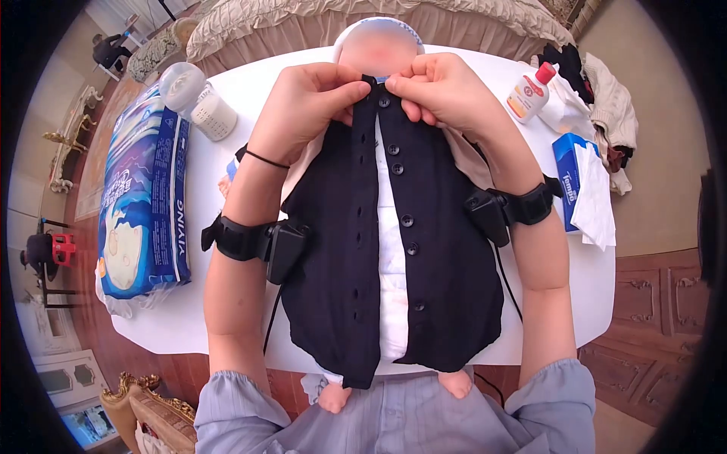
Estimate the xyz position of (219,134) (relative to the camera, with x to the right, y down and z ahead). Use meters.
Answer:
(-0.236, -0.155, 0.302)

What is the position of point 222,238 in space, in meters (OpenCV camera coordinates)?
(-0.123, 0.008, 0.175)

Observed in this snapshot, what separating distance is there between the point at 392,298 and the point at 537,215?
157mm

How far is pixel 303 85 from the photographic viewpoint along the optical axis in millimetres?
157

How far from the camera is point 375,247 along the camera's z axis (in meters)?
0.185

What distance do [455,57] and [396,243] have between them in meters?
0.172

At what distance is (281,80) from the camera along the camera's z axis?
155 mm

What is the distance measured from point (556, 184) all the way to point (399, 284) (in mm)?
173

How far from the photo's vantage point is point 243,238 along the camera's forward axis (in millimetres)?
178

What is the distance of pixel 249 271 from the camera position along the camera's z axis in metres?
0.206

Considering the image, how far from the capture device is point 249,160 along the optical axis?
157 millimetres

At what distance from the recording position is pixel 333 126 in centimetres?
22.2

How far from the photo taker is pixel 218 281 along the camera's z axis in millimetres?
186

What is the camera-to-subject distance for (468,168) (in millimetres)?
240

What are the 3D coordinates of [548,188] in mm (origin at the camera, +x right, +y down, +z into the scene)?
(167, -37, 159)
